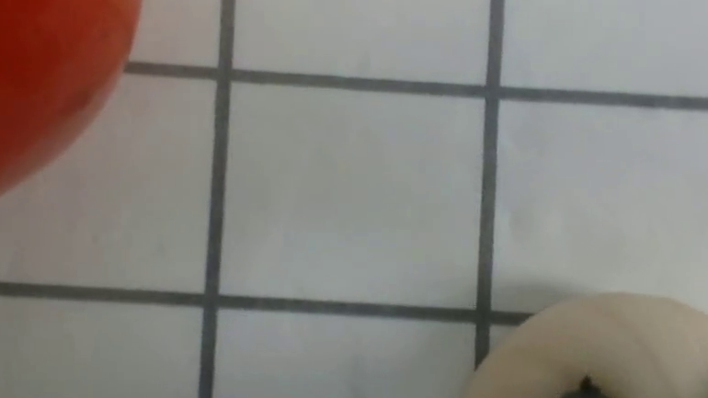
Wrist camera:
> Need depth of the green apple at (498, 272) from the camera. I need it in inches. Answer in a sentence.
I'd need a view that shows the green apple, and this one doesn't.
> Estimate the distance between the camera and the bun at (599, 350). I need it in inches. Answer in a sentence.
In camera coordinates, the bun at (599, 350) has a depth of 4.8 inches.
